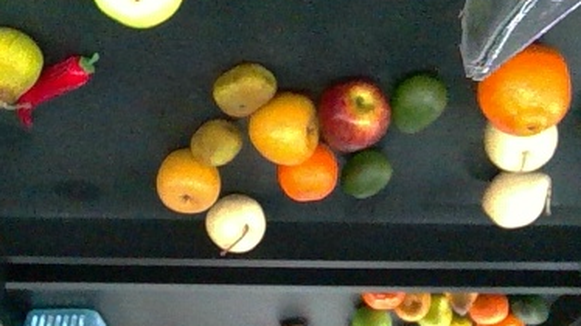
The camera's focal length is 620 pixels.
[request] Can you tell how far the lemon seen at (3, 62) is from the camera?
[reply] 61.4 cm.
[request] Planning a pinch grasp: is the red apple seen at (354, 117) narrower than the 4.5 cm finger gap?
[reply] No.
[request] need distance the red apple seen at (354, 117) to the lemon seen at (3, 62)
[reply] 36.8 cm.
